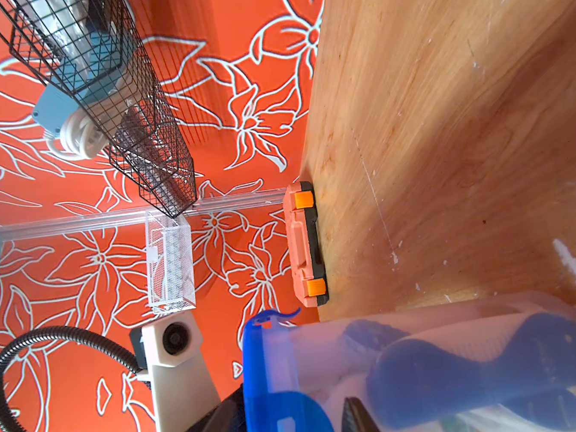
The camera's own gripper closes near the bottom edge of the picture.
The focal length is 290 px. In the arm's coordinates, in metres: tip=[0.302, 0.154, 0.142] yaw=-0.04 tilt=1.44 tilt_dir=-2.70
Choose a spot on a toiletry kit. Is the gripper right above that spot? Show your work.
Toiletry kit: at (481, 378)
Spot straight below the gripper: (302, 413)
Offset right in the image ≈ -0.003 m
Offset up in the image ≈ -0.008 m (measured in the arm's xy plane; from this camera angle, the point appears above the landing spot)
Image right, in the arm's axes = (cos(yaw), sin(yaw)) = (cos(-0.04), sin(-0.04)) = (0.999, -0.040)
Image up, in the arm's axes = (-sin(yaw), cos(yaw)) = (0.040, 0.999)
Move = offset right * image right + offset up * image up = -0.003 * (0.999, -0.040) + (-0.008) * (0.040, 0.999) = (-0.003, -0.008) m
New position = tip + move = (0.302, 0.154) + (-0.003, -0.008) = (0.299, 0.146) m
Length of the move = sqrt((-0.003)^2 + (-0.008)^2) = 0.009 m
Lined up (within 0.02 m)? 0.009 < 0.02, so yes
